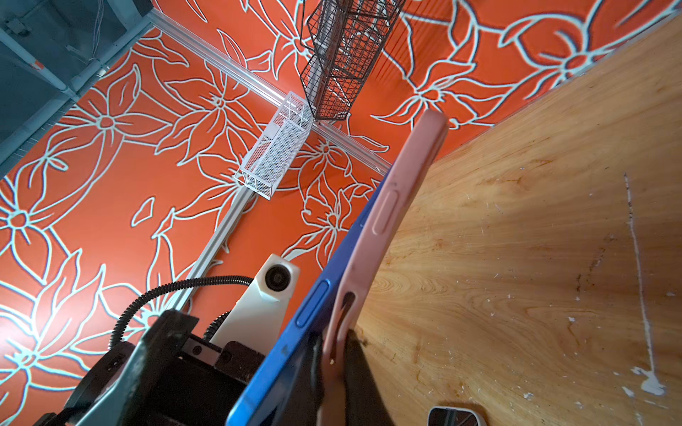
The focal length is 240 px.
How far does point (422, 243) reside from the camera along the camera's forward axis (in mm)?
505

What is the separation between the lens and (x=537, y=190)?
1.024 feet

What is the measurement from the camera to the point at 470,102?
50.1 centimetres

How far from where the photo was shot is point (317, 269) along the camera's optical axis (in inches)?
28.63

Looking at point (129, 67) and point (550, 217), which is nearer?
point (550, 217)

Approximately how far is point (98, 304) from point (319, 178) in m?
0.647

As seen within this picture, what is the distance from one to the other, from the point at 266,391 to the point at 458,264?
0.374 m

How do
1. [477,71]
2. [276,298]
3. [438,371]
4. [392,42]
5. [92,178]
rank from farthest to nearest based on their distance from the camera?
[92,178]
[392,42]
[477,71]
[438,371]
[276,298]

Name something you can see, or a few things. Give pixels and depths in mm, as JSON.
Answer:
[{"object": "pink phone case", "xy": [399, 206], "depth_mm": 81}]

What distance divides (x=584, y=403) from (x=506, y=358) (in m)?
0.067

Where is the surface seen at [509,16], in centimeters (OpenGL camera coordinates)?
(26.7, 26.8, -36.1)

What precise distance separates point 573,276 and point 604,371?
77mm

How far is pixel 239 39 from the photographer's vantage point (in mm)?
671

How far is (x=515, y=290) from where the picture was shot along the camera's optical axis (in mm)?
274

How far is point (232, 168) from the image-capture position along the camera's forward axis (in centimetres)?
72.6

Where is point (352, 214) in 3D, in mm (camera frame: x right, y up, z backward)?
(64, -27, -790)

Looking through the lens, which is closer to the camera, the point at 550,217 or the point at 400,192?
the point at 400,192

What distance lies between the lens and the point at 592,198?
9.72 inches
